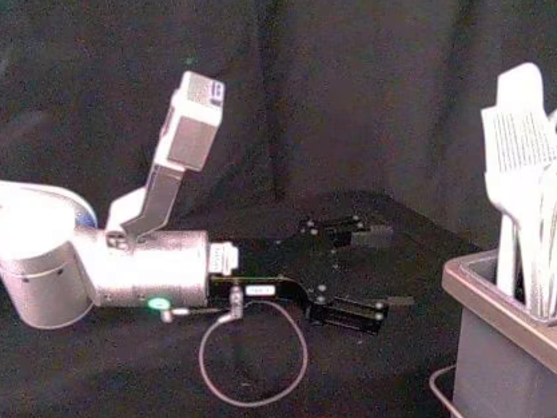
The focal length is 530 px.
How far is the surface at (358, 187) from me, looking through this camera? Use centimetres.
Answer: about 89.0 centimetres
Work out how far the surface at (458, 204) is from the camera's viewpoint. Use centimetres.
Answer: about 92.9 centimetres
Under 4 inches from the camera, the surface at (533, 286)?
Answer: no
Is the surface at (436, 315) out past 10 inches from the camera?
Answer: yes
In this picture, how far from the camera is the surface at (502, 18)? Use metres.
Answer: about 0.807 metres
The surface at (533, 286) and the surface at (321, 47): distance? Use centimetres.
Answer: about 60.6 centimetres
